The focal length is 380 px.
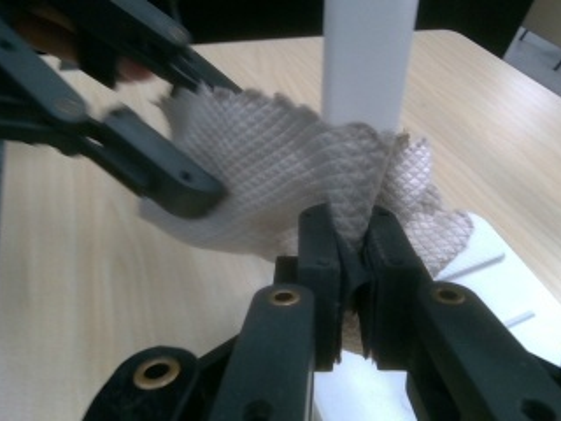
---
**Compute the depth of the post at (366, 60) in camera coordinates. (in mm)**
145

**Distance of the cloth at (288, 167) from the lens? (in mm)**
108

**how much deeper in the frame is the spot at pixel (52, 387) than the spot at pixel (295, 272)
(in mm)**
111

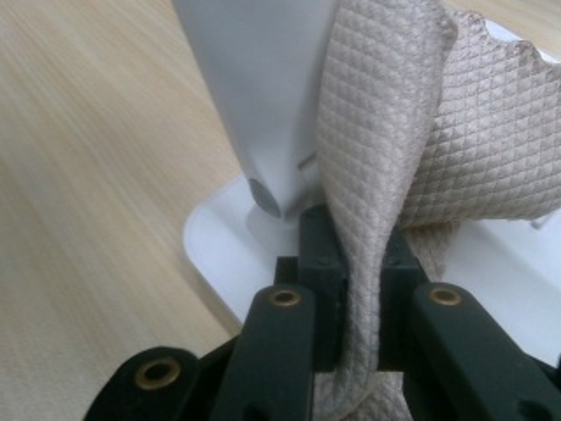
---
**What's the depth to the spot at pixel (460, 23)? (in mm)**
80

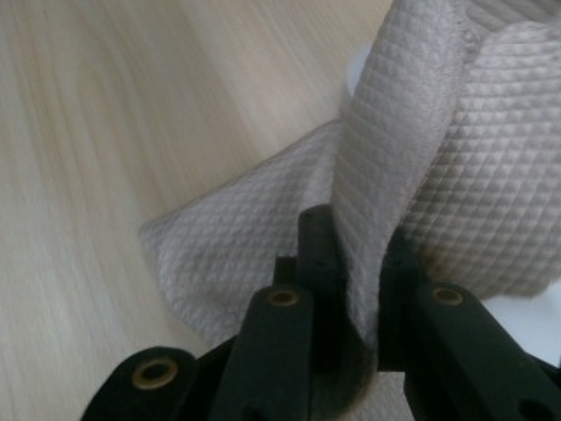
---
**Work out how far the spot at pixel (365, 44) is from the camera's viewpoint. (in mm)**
142

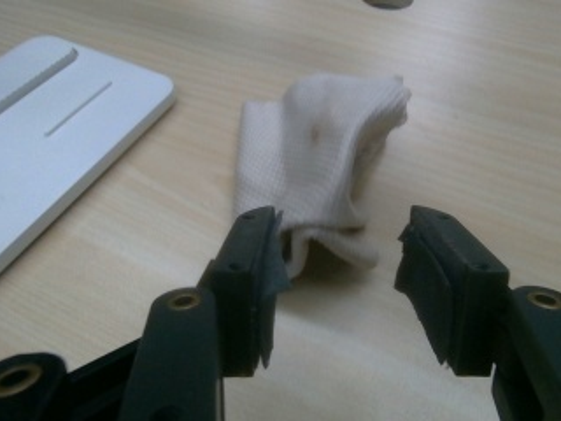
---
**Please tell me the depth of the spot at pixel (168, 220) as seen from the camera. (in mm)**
209

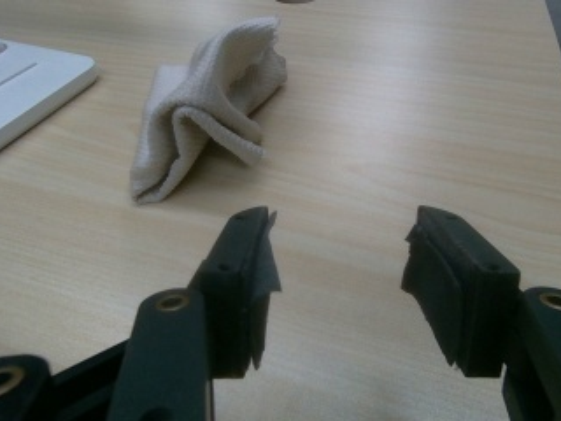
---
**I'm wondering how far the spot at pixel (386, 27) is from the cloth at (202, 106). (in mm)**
239

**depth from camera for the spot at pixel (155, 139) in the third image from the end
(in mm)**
139

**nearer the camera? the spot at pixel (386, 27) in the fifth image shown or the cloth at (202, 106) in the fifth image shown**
cloth at (202, 106) in the fifth image shown

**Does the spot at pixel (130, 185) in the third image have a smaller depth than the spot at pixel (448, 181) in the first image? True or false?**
true

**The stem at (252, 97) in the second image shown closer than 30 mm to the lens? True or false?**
false

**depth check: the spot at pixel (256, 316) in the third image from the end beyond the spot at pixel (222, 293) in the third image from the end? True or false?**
false

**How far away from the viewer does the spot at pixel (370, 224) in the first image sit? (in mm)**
92

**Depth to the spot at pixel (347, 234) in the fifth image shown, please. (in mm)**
176

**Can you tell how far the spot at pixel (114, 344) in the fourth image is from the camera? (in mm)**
172

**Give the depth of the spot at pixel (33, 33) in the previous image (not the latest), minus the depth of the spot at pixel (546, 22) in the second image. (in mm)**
136

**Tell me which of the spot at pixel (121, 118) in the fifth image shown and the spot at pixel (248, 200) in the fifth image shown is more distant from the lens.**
spot at pixel (121, 118) in the fifth image shown

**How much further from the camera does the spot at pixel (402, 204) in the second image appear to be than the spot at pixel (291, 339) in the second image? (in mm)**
21

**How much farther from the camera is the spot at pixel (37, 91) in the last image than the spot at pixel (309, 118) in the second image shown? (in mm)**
185

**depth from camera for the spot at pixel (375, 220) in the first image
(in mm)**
93

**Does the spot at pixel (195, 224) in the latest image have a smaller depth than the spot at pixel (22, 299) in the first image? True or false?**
true

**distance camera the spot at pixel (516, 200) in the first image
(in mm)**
313

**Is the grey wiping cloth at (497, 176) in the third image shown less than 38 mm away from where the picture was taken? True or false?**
false

